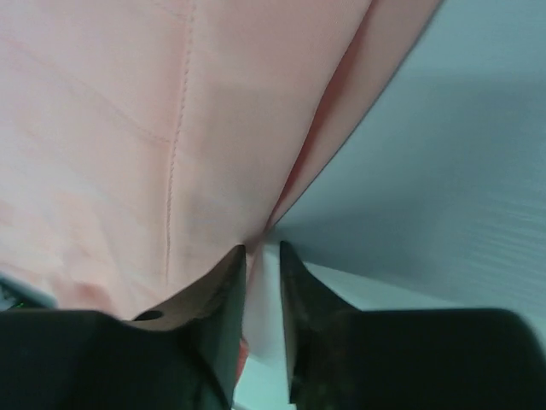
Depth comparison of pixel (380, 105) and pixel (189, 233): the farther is pixel (189, 233).
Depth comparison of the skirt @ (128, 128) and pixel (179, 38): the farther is the skirt @ (128, 128).
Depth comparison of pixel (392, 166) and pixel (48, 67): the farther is pixel (48, 67).
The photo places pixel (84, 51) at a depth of 13.5 cm.
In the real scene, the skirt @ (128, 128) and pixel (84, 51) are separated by 3.4 cm, point to point.
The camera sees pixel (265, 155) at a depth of 12.2 cm.
